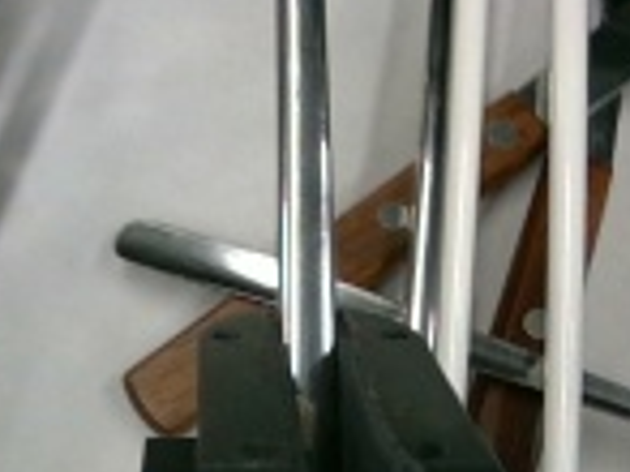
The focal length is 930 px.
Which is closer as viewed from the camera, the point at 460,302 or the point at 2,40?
the point at 460,302

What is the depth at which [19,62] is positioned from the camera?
0.661 ft

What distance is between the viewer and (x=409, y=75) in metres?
0.21

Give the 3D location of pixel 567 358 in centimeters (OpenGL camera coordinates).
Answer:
(4.5, -2.2, -17.2)

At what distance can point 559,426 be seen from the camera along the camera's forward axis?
0.564 feet

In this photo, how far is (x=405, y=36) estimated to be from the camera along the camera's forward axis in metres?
0.21

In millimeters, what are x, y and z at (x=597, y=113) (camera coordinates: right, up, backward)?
(57, 25, -200)

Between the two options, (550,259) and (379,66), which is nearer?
(550,259)

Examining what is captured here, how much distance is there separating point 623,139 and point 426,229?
0.05 meters

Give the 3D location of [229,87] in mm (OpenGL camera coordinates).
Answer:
(-19, 32, -203)

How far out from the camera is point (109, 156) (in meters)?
0.20

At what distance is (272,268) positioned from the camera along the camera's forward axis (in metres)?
0.18

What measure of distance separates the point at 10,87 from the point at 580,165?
119mm

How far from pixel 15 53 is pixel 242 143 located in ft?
0.18

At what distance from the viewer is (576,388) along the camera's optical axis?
0.564 ft

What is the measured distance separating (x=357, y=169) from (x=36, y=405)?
8.2cm

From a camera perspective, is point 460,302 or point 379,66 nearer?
point 460,302

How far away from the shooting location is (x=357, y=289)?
18.0cm

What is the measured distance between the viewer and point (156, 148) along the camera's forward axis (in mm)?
198

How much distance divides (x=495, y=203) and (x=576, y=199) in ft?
0.07

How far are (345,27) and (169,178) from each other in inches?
2.02
